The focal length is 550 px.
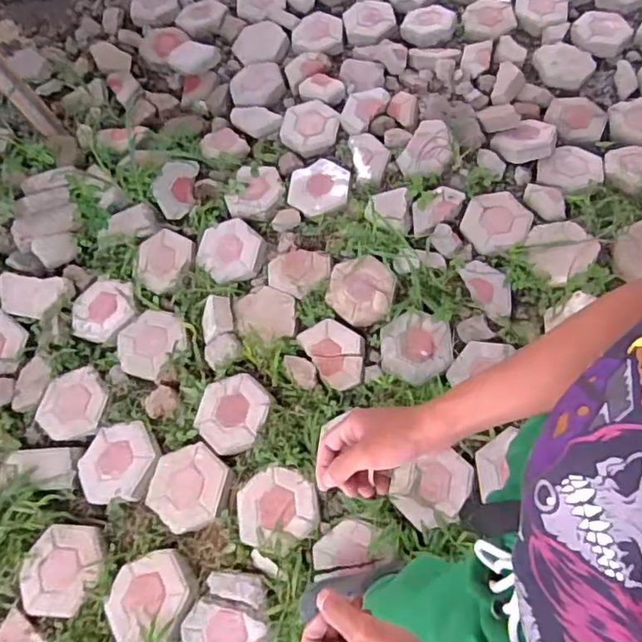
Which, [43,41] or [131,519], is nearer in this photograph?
[131,519]

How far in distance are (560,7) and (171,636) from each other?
231.7cm

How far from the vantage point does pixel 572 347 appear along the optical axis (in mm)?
445

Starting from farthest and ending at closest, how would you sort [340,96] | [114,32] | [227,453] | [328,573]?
1. [114,32]
2. [340,96]
3. [227,453]
4. [328,573]

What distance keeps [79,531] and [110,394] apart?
342 mm

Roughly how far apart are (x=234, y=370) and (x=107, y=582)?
0.569 meters

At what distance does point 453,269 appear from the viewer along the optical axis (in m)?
1.569

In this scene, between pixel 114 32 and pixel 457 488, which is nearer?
pixel 457 488

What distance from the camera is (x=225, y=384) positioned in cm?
156.4

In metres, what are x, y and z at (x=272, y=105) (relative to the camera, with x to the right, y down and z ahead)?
(-0.169, -0.773, 1.944)

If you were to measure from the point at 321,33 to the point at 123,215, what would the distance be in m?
0.962

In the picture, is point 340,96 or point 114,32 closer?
point 340,96

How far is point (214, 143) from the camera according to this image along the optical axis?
1849 millimetres

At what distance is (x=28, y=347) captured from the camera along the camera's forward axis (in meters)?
1.727

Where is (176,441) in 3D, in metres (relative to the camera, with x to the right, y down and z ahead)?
(-0.373, 0.311, 1.550)

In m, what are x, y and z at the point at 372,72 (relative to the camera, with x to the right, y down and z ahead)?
(0.182, -0.874, 1.865)

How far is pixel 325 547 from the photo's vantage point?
4.516 ft

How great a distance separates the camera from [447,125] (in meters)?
1.713

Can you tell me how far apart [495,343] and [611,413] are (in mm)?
1169

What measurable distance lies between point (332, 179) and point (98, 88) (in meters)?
0.934

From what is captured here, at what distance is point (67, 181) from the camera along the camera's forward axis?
1.817 m

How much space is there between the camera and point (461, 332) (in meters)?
1.503

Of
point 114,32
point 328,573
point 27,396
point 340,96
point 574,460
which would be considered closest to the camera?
point 574,460
